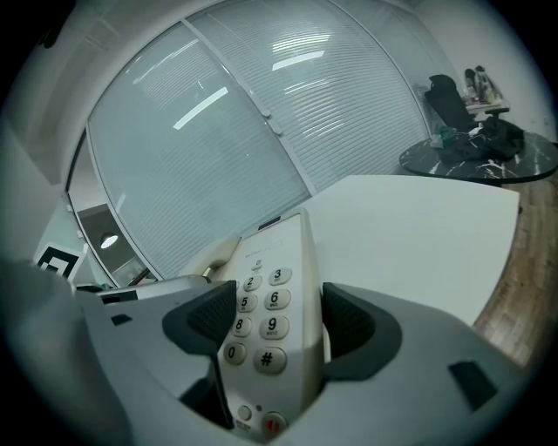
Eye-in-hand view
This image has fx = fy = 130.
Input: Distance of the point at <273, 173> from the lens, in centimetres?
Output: Roughly 55.8 cm.
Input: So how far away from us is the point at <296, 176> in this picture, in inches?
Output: Roughly 22.4 in.
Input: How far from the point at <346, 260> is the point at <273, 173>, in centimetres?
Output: Roughly 47.1 cm.
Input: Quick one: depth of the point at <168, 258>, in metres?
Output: Roughly 0.627 m.
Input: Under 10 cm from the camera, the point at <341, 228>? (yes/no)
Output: No.
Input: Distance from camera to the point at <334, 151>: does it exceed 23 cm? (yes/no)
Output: Yes.
